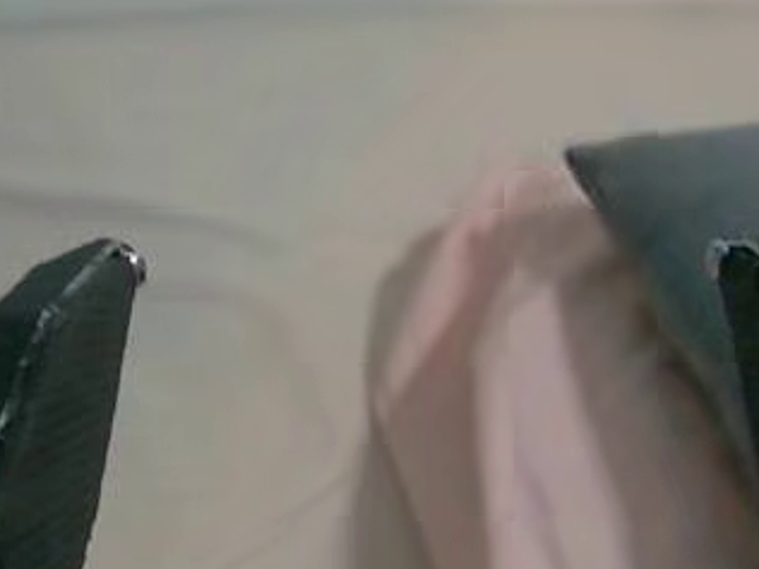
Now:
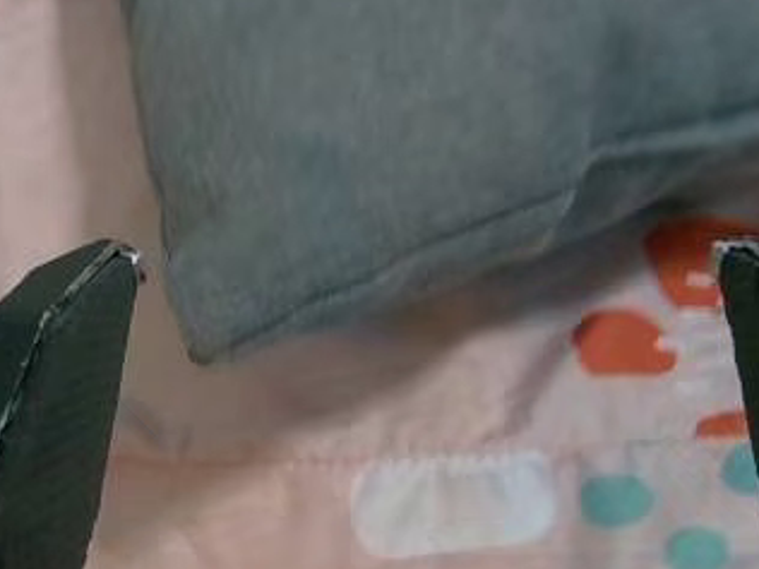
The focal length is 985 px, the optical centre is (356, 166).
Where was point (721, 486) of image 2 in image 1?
out of view
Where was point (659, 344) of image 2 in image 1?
out of view
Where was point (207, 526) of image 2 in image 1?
out of view
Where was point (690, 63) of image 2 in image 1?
out of view
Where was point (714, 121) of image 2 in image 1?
out of view
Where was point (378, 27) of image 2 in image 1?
out of view
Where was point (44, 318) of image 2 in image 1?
on the gripper
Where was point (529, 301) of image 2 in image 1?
out of view
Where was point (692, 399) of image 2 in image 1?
out of view
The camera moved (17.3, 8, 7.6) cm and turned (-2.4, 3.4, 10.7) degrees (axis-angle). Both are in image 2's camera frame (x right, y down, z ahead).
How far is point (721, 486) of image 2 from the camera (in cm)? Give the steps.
In image 1: out of view, so can't triangulate
Depth by eye ≈ 23.2 cm
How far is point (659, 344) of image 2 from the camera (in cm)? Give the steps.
In image 1: out of view, so can't triangulate
Depth by eye ≈ 25.1 cm
